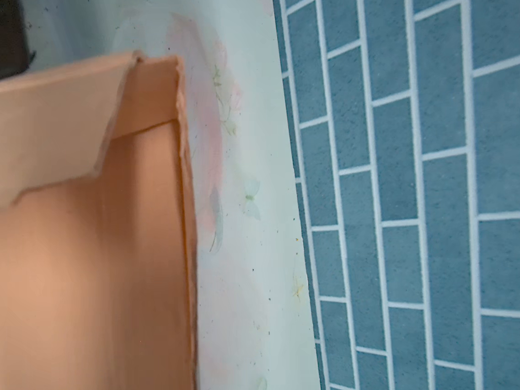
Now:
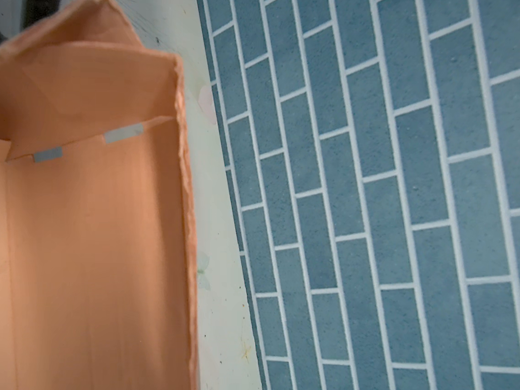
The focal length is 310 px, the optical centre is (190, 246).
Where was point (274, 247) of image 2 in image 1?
[338, 171]
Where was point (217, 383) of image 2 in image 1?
[265, 321]
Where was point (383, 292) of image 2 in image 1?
[482, 224]
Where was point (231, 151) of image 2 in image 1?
[290, 52]
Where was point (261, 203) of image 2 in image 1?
[326, 117]
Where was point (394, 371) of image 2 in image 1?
[483, 318]
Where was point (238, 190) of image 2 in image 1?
[297, 103]
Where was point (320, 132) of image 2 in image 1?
[417, 10]
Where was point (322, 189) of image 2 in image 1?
[410, 92]
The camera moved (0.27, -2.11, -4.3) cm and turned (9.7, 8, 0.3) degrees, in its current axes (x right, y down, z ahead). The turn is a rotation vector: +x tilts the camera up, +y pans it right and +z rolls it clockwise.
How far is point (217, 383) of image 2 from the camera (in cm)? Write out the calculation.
Same point in image 1: (265, 321)
Lens distortion: small, but non-square pixels can throw off triangulation
Depth by eye ≈ 36.9 cm
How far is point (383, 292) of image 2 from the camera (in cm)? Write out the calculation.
Same point in image 1: (482, 224)
Lens distortion: small
Without the rotation = (482, 224) rotated by (-9.7, -8, -0.3) degrees = (410, 275)
Shift in x = 410 - 383 = 27 px
Pixels from centre = 410 - 190 = 220 px
Depth = (focal length * move right - pixels from centre * move ahead) / shift = (310 * 0.27 - 220 * (-4.3)) / 27 = (83.7 - (-946)) / 27 = 1029.7 / 27 = 38.1 cm
